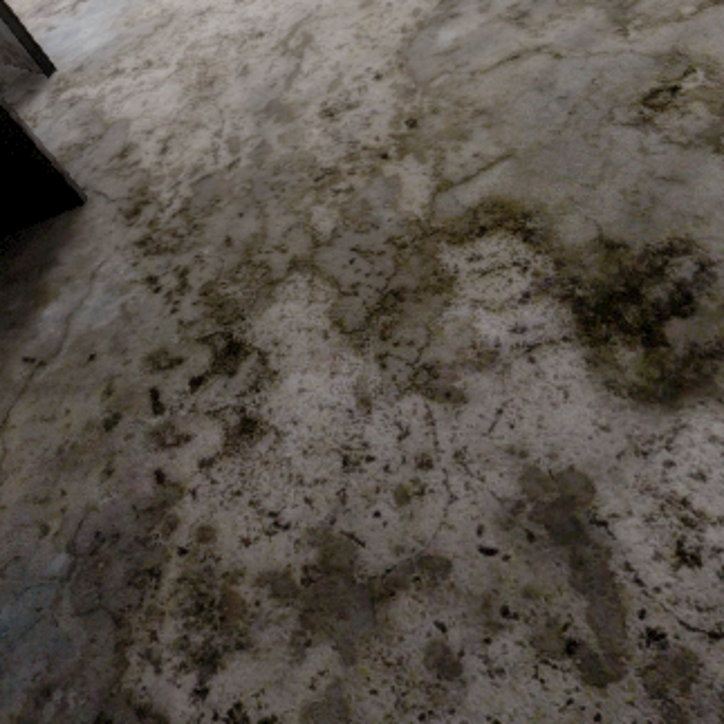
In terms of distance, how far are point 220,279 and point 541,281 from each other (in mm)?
1013

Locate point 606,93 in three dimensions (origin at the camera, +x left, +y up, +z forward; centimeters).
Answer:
(-75, 83, 210)

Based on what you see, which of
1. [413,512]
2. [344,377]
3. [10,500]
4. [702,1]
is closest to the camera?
[413,512]

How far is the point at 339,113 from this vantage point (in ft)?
8.42

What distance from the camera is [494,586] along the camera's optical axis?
1425 mm

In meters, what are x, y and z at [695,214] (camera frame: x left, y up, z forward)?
(-0.82, 0.37, 1.73)

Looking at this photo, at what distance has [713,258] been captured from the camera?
1.64 m

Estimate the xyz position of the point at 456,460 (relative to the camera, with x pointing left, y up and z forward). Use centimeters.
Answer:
(-21, -20, 160)

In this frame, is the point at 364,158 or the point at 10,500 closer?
the point at 10,500

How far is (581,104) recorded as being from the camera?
6.93ft

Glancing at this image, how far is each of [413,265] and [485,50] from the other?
1.03 m

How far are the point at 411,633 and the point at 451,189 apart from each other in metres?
1.24

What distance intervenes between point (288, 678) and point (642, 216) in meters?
1.34

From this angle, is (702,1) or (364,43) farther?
(364,43)

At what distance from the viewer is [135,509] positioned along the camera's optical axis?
1.85m

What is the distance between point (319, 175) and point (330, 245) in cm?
36

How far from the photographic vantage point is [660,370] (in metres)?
1.54

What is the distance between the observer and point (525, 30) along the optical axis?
8.03 ft

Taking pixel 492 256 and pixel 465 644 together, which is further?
pixel 492 256

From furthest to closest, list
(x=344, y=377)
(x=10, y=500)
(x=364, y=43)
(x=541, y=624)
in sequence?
1. (x=364, y=43)
2. (x=10, y=500)
3. (x=344, y=377)
4. (x=541, y=624)

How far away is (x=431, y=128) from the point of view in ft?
7.58

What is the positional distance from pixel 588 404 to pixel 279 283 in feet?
3.26

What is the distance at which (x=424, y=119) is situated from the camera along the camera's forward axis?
2.35 metres
